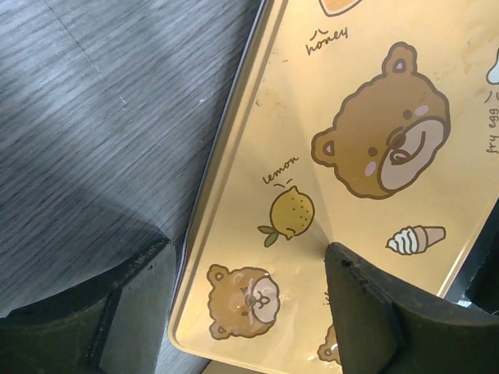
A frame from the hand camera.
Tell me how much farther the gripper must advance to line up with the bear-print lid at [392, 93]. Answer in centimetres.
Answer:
approx. 3.1 cm
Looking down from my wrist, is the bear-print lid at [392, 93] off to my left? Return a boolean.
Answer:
false
